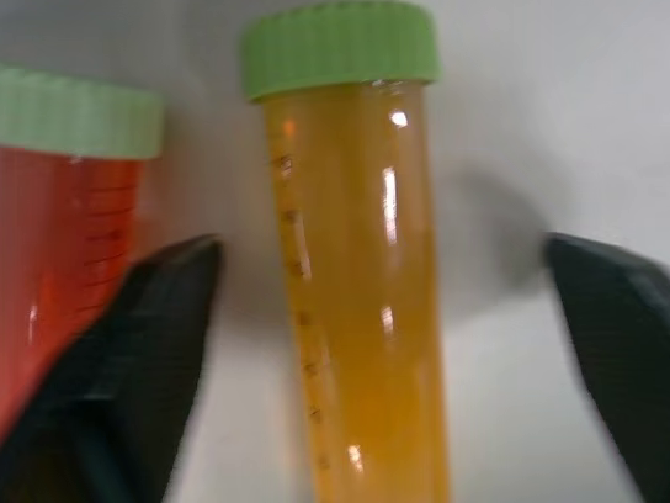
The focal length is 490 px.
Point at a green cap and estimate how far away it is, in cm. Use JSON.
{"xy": [366, 40], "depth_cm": 8.1}
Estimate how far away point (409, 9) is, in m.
0.084
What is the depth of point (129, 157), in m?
0.093
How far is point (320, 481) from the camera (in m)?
0.101
